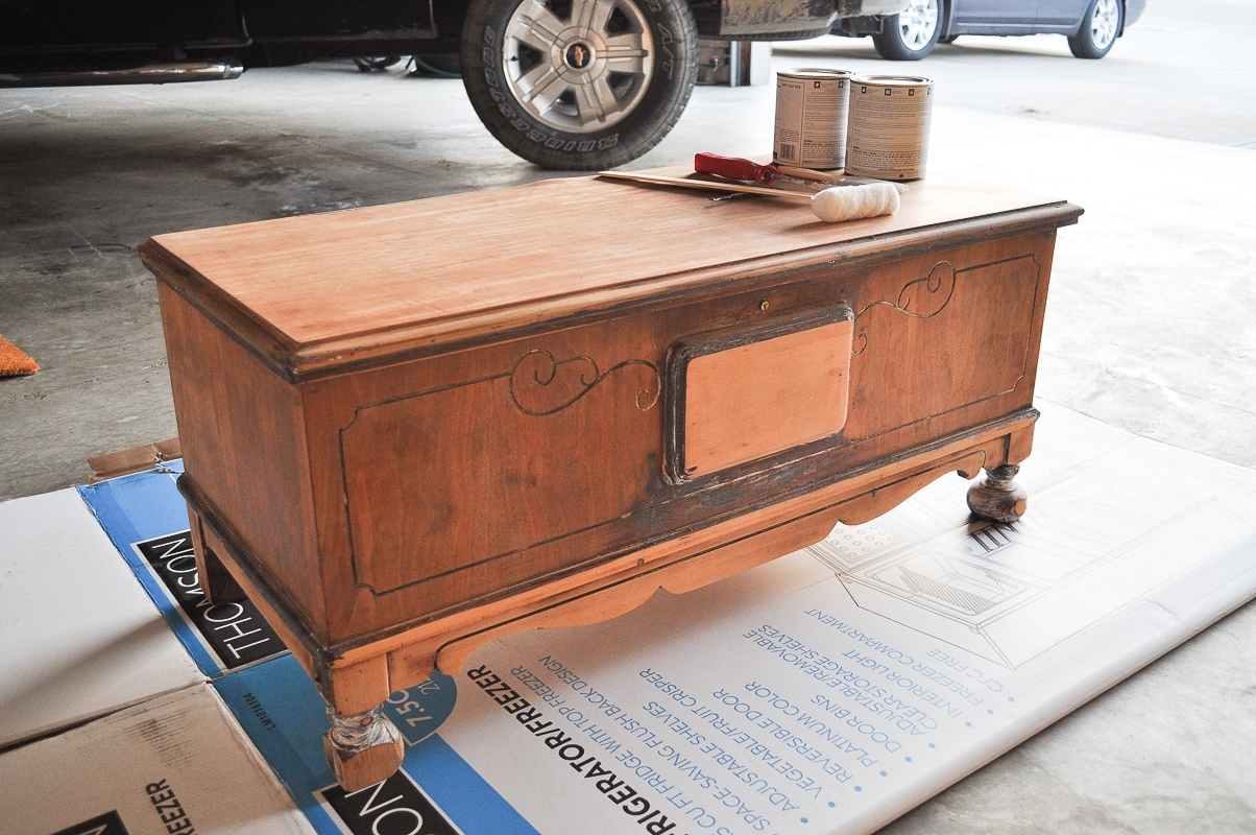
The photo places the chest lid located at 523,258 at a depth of 244cm.
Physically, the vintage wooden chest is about 124cm in length.
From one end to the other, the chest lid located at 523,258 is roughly 132cm.
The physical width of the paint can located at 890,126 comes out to 17cm.
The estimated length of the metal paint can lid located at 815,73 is 13cm.
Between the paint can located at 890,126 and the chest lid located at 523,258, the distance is 75cm.
